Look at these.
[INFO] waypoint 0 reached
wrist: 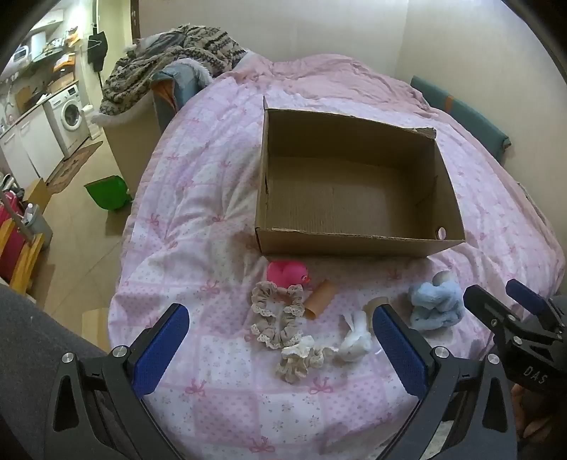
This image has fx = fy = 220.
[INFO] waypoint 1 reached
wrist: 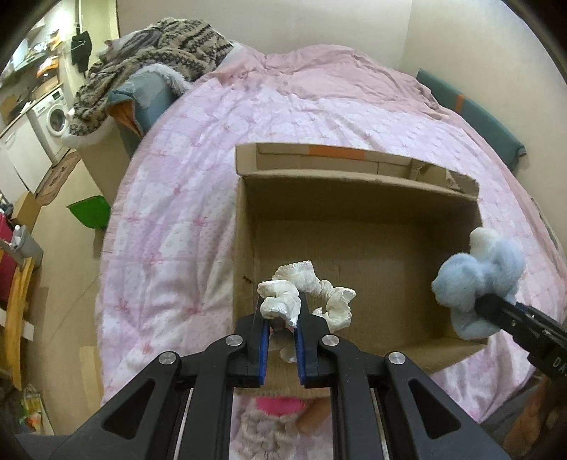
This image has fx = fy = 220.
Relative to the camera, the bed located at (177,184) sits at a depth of 13.0 in.
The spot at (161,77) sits 14.2 in from the camera.
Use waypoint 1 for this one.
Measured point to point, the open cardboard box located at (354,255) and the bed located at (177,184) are 11.7 in apart.
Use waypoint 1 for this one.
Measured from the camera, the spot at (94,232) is 33.6 in away.
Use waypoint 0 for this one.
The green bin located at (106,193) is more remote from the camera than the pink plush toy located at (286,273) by 23.3 in.
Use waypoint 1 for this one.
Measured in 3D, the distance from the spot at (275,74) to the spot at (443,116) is 35.2 in.
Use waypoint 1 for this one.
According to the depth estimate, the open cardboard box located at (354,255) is 10.6 in from the camera.
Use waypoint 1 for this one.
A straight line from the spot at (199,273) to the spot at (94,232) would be 41.8 in long.
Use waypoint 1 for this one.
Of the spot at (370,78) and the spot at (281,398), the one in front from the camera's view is the spot at (281,398).
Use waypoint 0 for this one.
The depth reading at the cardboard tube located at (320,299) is 10.0 in.
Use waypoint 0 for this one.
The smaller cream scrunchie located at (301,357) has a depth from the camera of 6.9 in.
